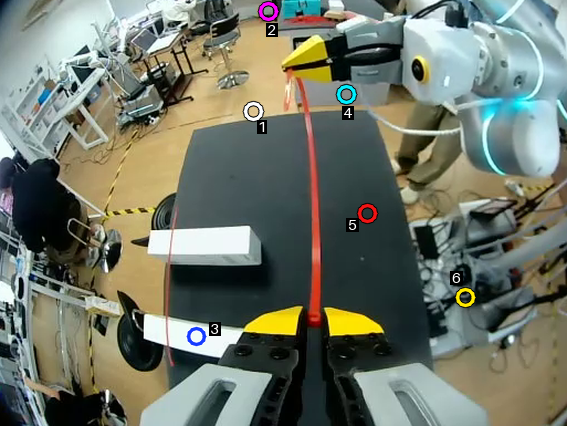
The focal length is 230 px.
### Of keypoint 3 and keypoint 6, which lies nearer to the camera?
keypoint 3

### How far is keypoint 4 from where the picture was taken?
around 1729 millimeters

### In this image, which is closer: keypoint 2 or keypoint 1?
keypoint 1

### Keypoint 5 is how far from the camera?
around 600 millimeters

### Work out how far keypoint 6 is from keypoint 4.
around 1730 millimeters

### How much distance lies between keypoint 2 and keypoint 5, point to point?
around 4713 millimeters

